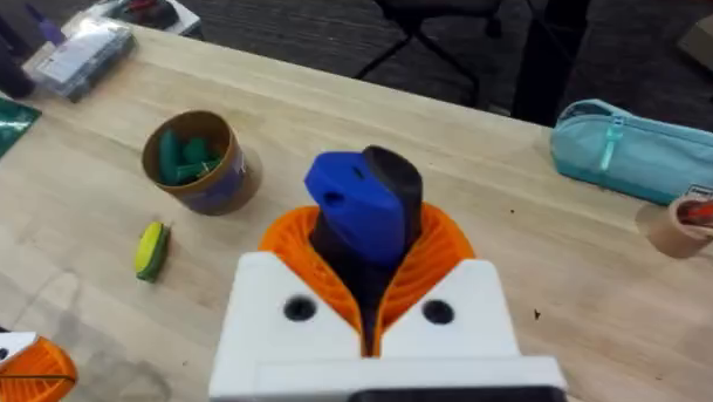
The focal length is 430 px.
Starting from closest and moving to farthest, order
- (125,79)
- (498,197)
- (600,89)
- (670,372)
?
(670,372)
(498,197)
(125,79)
(600,89)

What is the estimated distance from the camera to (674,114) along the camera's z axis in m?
1.66

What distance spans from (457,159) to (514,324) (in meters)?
0.27

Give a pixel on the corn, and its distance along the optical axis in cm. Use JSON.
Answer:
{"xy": [152, 249], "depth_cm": 63.6}

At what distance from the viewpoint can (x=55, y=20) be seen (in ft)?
8.92

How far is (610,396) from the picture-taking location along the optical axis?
0.48m

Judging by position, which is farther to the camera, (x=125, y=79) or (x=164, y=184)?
(x=125, y=79)

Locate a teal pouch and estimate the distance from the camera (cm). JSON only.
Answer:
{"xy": [632, 147], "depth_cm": 54.4}

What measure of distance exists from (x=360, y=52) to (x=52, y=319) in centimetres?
179.2

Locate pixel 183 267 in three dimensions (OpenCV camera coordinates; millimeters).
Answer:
(-260, 100, 644)

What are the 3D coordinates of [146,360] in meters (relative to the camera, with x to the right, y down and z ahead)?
(-0.280, 0.213, 0.572)

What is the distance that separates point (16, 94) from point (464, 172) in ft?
3.08

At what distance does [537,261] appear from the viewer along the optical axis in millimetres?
575

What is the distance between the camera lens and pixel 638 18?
6.437ft

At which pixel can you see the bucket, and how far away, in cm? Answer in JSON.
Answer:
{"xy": [197, 161], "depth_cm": 67.8}

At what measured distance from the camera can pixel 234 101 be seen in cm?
83.3

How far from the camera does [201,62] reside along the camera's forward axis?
91.3cm

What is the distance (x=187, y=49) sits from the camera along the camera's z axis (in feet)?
3.10

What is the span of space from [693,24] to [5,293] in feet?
8.39
